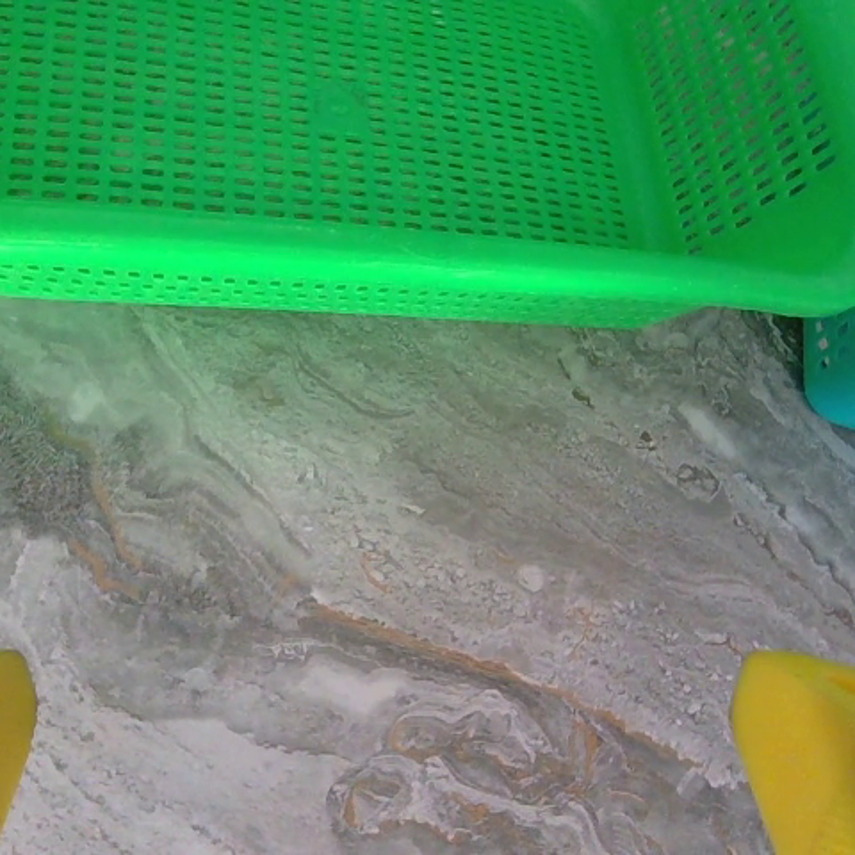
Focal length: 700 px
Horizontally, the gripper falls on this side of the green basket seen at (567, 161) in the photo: left
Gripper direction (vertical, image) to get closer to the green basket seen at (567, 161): up.
